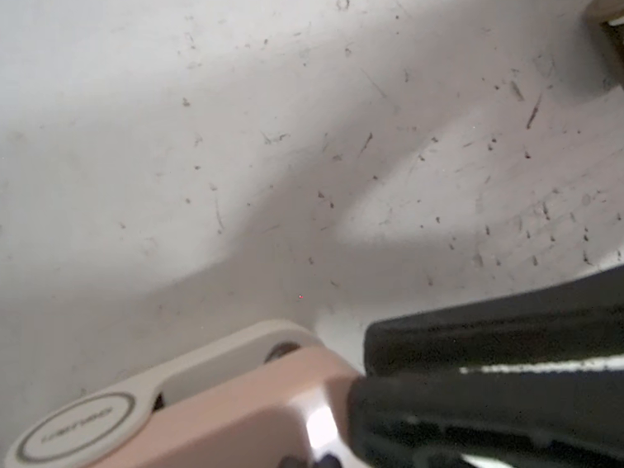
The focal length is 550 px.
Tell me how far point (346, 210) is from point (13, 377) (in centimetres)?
7.9

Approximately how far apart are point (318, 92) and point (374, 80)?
1.6 cm

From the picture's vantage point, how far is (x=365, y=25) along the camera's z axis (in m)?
0.136

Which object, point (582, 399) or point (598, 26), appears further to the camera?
point (598, 26)

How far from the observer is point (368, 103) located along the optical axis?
0.138m

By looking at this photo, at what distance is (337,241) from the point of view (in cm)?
13.8

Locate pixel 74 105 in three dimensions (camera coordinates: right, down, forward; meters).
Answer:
(-0.049, -0.025, 0.112)

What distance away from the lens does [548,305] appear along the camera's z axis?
96mm

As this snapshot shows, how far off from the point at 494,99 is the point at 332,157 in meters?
0.053

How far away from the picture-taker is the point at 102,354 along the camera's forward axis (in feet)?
0.391

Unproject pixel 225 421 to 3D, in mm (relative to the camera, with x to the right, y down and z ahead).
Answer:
(-15, 29, 99)

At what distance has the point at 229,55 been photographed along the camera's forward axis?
0.404 ft

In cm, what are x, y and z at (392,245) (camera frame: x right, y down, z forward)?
(2.0, 0.2, 14.5)

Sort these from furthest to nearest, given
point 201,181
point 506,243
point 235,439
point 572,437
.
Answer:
point 506,243, point 201,181, point 235,439, point 572,437

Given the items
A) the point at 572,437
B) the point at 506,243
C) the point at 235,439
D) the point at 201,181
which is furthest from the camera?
the point at 506,243

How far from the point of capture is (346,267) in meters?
0.140

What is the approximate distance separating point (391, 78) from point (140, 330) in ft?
0.271

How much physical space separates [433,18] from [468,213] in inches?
1.98

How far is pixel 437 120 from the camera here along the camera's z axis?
0.147 m

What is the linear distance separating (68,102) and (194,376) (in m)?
0.058

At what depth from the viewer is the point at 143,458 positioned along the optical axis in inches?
3.77

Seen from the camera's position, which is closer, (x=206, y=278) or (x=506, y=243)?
(x=206, y=278)
